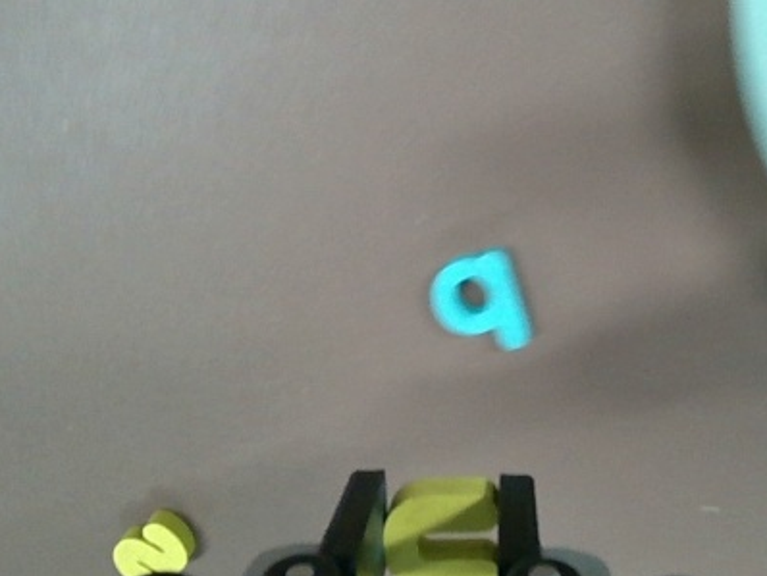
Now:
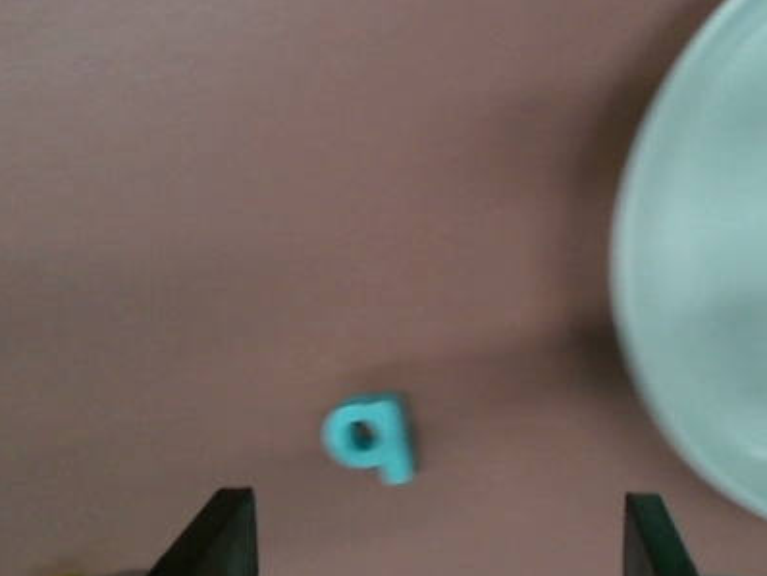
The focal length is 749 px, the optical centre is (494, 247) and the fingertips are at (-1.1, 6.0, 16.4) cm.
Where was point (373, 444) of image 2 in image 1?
[486, 305]
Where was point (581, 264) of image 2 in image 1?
[686, 57]
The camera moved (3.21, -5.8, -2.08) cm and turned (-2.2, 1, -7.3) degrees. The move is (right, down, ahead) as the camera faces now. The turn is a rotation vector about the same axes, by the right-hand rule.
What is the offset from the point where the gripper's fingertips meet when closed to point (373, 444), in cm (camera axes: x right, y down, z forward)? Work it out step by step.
Match in image 1: (486, 305)
Lens distortion: small
Without the rotation = (486, 305) rotated by (2.2, -1, 7.3) degrees = (468, 274)
Parallax in y = 274 - 444 = -170 px
Pixels from centre = 274 - 247 = 27 px
Depth = (focal length × move down - pixels from centre × move ahead) / parallax = (749 × (-5.8) - 27 × (-2.08)) / (-170) = (-4344.2 - (-56.16)) / (-170) = -4288.04 / (-170) = 25.2 cm
Right of the camera = (x - centre x) × depth / focal length = (373 - 494) × 25.2 / 749 = -4.1 cm
Down from the camera = (y - centre y) × depth / focal length = (444 - 247) × 25.2 / 749 = 6.6 cm
From the fingertips = (right, down, depth) - fingertips = (-4.1, 6.6, 25.2) - (-1.1, 6.0, 16.4) = (-3.0, 0.6, 8.8) cm
Would the fingertips close on that exact spot? no
